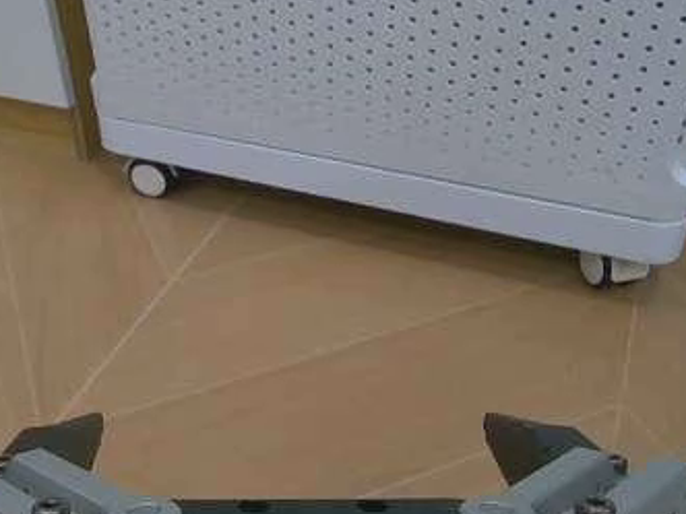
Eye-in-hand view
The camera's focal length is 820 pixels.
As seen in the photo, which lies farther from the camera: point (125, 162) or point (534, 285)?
point (125, 162)

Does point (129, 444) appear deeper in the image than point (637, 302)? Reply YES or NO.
NO.

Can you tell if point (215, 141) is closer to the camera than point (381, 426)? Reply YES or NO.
NO.

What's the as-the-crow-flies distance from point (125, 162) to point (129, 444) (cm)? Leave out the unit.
40.7

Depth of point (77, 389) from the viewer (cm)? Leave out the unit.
65.5

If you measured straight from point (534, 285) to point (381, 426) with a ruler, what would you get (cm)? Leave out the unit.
22.0

